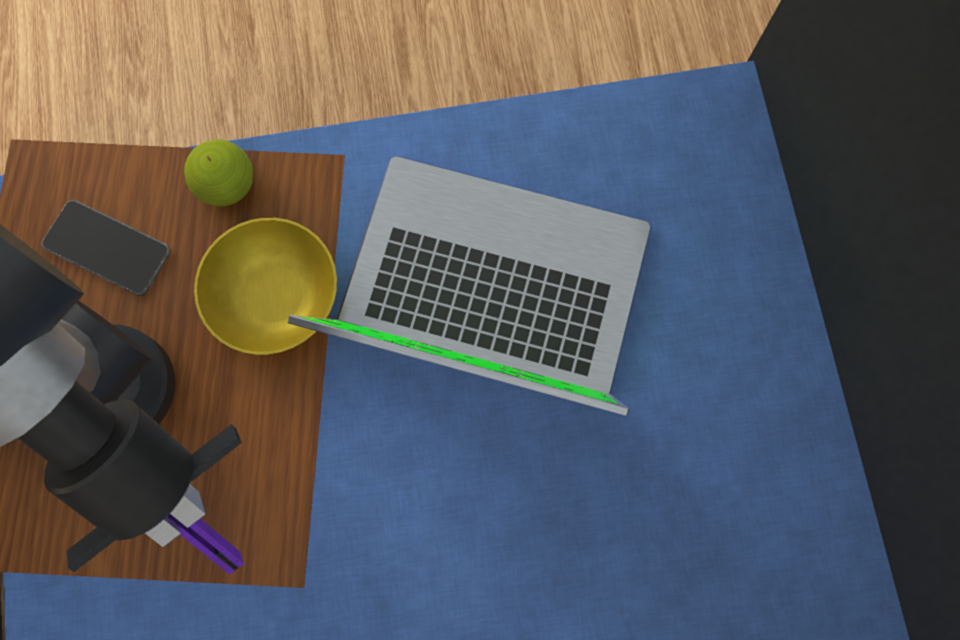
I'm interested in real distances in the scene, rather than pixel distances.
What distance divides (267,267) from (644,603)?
568 mm

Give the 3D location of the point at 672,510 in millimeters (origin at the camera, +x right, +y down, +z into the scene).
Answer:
(212, 210, 977)

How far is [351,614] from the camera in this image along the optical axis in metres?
0.95

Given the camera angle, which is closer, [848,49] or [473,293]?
[848,49]

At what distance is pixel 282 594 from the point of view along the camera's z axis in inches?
37.61

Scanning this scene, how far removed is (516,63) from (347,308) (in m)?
0.94

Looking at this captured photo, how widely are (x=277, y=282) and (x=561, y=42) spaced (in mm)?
997

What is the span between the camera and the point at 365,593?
3.135ft

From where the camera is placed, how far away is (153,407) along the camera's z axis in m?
0.97

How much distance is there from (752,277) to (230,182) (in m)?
0.61

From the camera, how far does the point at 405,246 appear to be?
1.04 meters

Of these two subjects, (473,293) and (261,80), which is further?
(261,80)

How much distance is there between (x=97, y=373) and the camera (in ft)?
2.83

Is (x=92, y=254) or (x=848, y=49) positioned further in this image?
(x=92, y=254)

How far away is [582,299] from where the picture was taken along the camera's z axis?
102.1cm

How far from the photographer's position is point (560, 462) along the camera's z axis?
3.246 feet

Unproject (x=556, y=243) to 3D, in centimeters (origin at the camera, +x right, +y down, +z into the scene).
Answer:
(8.9, -8.9, 103.9)
